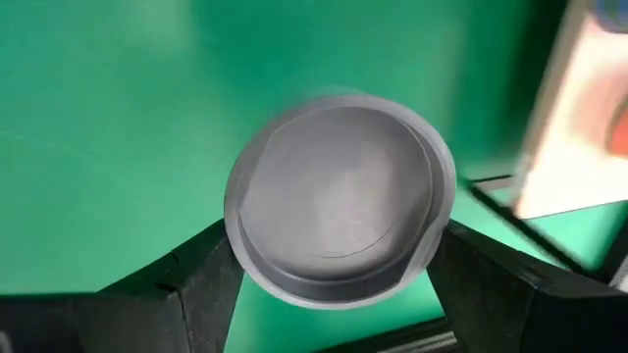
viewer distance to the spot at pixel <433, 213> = 95 mm.
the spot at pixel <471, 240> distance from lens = 81 mm.
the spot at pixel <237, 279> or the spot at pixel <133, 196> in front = The spot at pixel <237, 279>.
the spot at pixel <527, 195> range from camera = 221 mm.
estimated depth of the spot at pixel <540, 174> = 215 mm.
